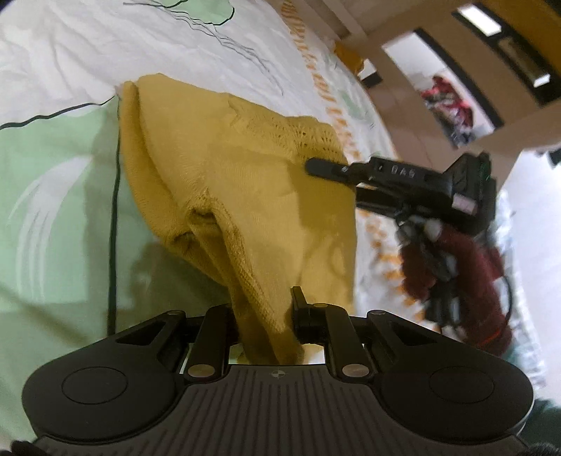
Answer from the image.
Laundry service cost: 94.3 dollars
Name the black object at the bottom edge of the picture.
a two-fingered gripper
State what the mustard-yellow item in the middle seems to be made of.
soft fabric
camera to pixel 253,153 distance pls
0.200 m
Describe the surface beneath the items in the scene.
a green and white patterned cloth
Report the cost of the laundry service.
The laundry service costs 94.3 dollars.
